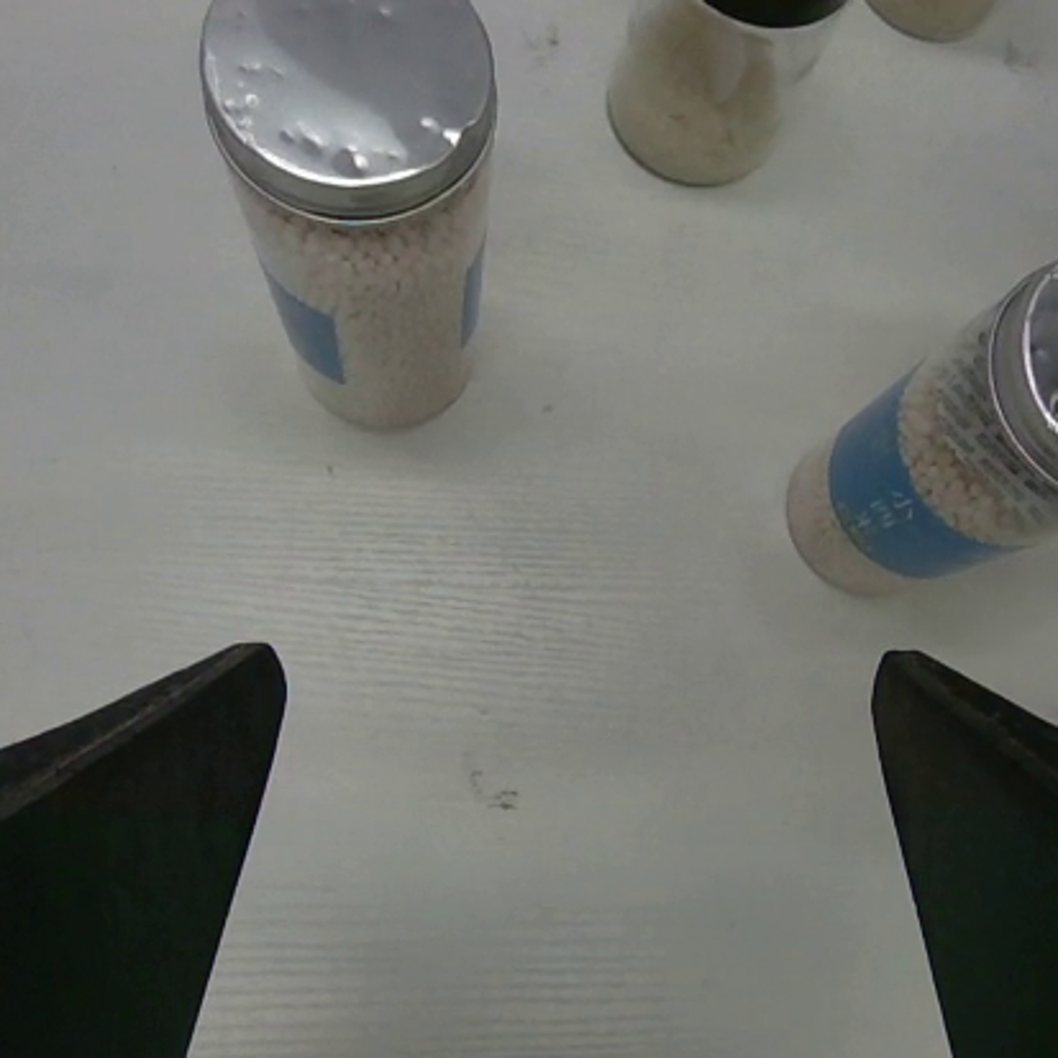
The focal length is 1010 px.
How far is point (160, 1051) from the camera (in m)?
0.11
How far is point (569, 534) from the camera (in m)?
0.33
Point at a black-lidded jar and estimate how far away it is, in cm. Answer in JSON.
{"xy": [741, 1], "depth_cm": 27.5}
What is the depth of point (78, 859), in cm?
9.2
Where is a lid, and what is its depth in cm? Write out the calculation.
Pixel: (349, 62)
Edge pixels: (203, 78), (493, 78)
Span in the image = 493 - 203 = 290 px
Physical span ≈ 5.4 cm
Depth = focal length × physical span / span in the image = 1010 × 5.4 / 290 = 18.8 cm
